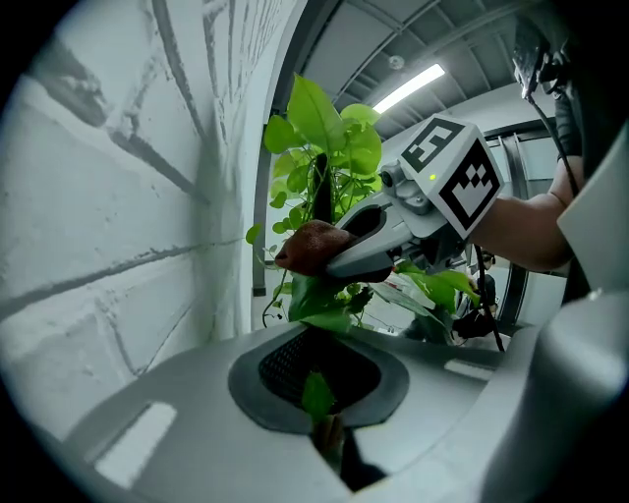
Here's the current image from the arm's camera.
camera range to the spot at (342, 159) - 342 mm
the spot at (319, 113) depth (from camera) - 251 mm
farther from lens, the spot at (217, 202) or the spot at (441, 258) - The spot at (217, 202)
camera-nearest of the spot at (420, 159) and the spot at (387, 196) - The spot at (420, 159)
